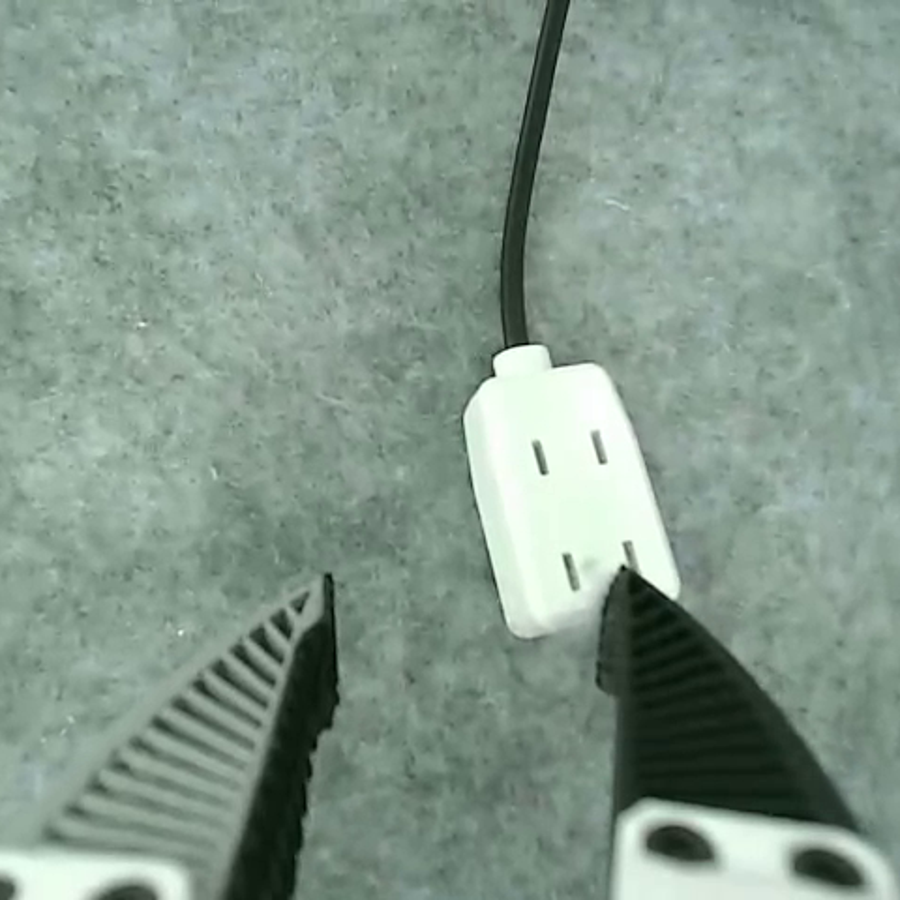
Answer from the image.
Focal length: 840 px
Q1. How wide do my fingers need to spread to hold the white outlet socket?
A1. Roughly 34 mm

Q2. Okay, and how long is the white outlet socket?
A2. Roughly 54 mm

